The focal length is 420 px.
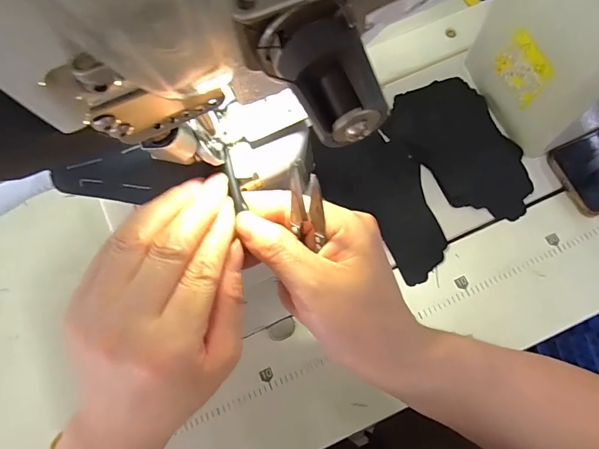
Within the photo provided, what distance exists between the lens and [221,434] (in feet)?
1.197

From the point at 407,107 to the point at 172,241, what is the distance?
1.011ft

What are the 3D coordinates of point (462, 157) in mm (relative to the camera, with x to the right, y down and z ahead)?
(164, -67, 407)

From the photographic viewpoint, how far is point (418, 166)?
0.413m

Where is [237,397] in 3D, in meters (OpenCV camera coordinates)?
(-0.054, 0.153, 0.372)

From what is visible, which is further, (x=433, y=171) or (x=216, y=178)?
(x=433, y=171)

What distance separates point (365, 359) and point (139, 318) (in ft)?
0.365

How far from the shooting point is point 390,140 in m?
0.419

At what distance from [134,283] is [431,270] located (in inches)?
11.07

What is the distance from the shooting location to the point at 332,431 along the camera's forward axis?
14.08 inches

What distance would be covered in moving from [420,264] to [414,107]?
0.161 m

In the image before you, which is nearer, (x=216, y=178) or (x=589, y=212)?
(x=216, y=178)

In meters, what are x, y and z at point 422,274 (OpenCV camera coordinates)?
(0.118, 0.048, 0.391)

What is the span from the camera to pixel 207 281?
204mm

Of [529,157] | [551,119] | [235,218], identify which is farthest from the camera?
[529,157]

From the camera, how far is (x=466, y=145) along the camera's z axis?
1.343 ft

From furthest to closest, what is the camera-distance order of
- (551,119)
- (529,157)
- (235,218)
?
(529,157)
(551,119)
(235,218)

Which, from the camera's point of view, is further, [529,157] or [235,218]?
[529,157]

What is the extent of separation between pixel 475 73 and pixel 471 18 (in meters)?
0.067

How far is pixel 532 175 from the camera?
0.405 meters

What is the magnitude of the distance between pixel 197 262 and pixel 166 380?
5.5 centimetres

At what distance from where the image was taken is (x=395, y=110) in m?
0.424

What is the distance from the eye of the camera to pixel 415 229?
0.396 meters
